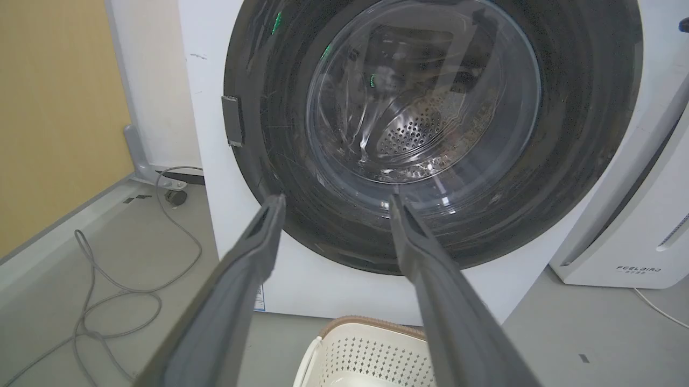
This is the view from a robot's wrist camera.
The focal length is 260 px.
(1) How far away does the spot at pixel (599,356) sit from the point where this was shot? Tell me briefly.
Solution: The spot at pixel (599,356) appears at a camera distance of 57.4 cm.
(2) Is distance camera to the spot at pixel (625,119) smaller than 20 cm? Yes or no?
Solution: No.
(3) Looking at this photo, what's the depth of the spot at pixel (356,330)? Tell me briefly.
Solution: The distance between the lens and the spot at pixel (356,330) is 46.4 cm.
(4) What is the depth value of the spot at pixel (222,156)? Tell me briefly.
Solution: The spot at pixel (222,156) has a depth from the camera of 38.4 cm.
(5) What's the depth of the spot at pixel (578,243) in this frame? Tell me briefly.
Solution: In camera coordinates, the spot at pixel (578,243) has a depth of 71.6 cm.
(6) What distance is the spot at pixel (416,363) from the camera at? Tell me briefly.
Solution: In this image, the depth of the spot at pixel (416,363) is roughly 46.4 cm.
